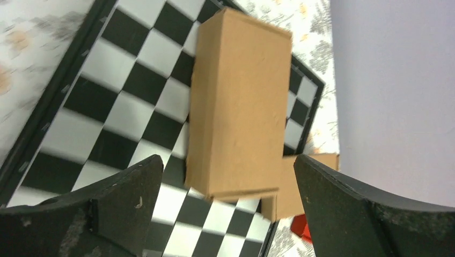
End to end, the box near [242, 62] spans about 18.2 cm.
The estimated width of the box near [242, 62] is 10.5 cm.
